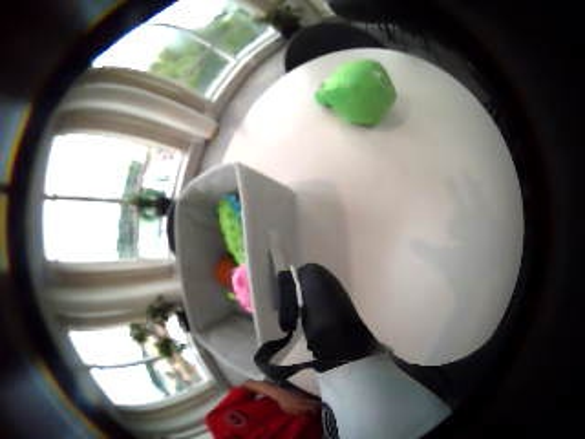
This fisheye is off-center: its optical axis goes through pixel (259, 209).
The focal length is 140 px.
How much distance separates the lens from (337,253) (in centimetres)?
23.1

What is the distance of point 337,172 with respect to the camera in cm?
25.1

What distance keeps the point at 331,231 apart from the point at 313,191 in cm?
8.9

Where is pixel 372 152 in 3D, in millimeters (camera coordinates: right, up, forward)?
(212, 110, 209)

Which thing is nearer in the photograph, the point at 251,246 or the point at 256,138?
the point at 251,246

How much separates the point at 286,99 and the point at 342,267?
1.552 feet

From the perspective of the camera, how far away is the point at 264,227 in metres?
0.20

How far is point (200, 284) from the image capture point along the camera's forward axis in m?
0.31

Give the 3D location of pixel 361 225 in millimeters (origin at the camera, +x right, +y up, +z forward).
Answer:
(177, -27, 213)

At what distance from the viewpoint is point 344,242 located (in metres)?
0.23

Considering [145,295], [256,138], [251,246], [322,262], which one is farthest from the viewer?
[145,295]

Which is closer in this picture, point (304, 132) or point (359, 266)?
point (359, 266)

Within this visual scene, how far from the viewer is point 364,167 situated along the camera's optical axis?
217 mm

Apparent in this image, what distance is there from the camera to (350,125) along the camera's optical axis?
23.9cm

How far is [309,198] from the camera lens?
28.2 cm

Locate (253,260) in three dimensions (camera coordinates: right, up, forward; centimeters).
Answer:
(-0.9, -6.5, 17.7)

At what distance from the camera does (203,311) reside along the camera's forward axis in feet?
0.98

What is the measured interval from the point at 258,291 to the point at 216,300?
24.9 cm

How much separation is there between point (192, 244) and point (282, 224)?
0.23 m

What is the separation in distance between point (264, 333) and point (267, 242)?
0.14 m

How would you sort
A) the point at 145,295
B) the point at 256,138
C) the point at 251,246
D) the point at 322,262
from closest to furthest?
the point at 251,246
the point at 322,262
the point at 256,138
the point at 145,295

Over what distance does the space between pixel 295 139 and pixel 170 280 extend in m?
2.30

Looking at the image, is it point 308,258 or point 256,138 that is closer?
point 308,258
